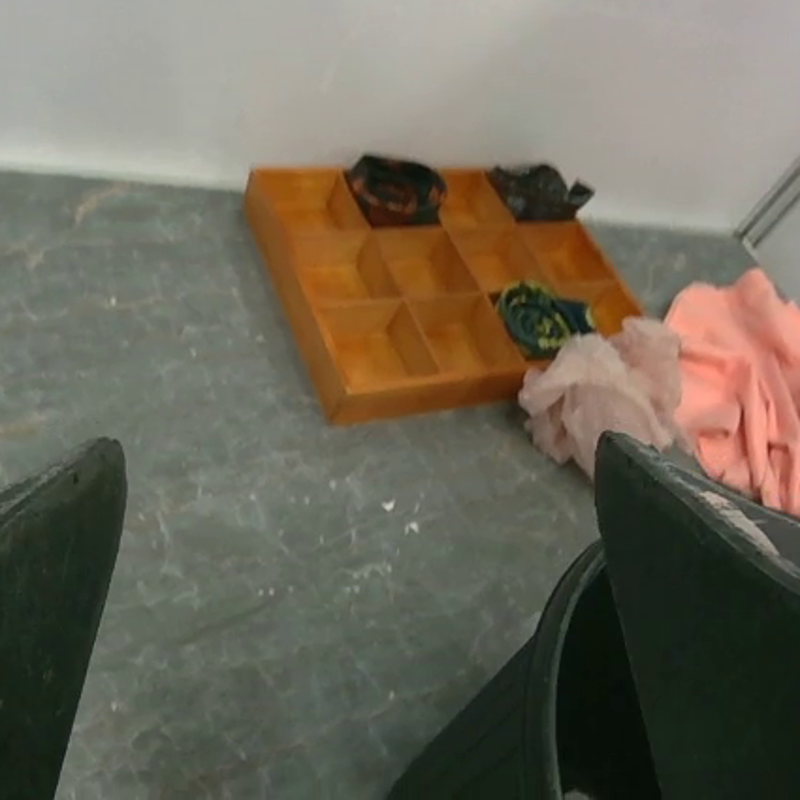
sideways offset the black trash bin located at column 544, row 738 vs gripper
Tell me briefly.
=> 5.9 cm right to line up with the black trash bin located at column 544, row 738.
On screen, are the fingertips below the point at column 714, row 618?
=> No.
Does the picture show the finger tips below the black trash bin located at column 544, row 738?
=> No.
